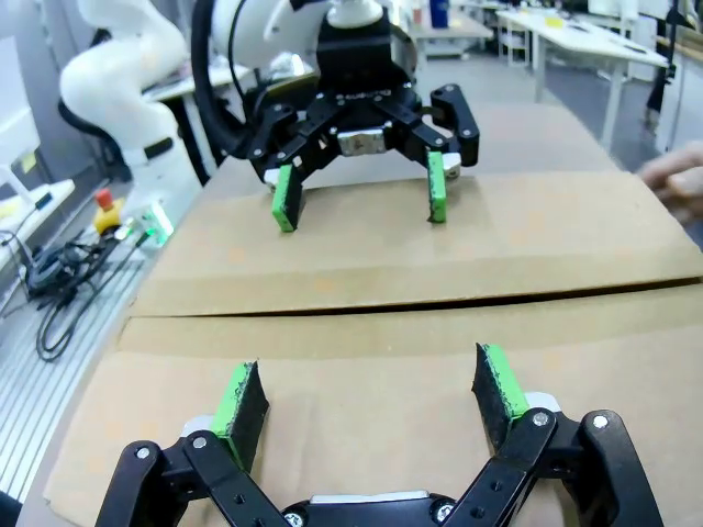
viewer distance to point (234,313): 184 millimeters
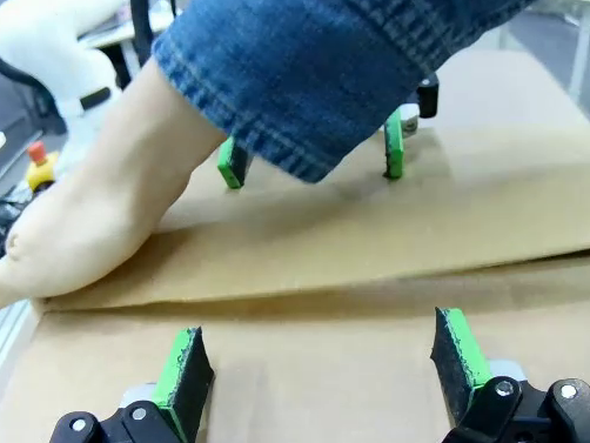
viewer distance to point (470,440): 76 millimeters
